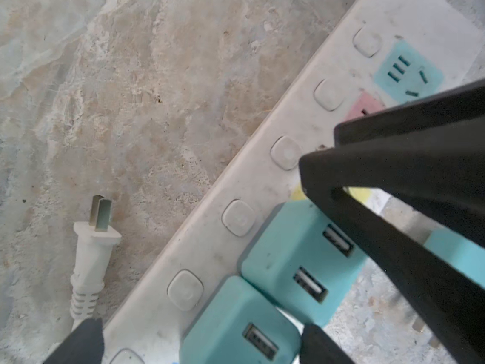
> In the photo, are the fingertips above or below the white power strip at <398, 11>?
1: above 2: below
2
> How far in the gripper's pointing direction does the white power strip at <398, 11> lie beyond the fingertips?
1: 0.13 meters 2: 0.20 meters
1
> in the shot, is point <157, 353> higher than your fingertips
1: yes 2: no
2
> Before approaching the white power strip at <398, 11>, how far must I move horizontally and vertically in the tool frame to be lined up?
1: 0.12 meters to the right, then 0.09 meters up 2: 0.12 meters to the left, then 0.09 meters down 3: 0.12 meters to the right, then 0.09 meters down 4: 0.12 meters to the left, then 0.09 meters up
1
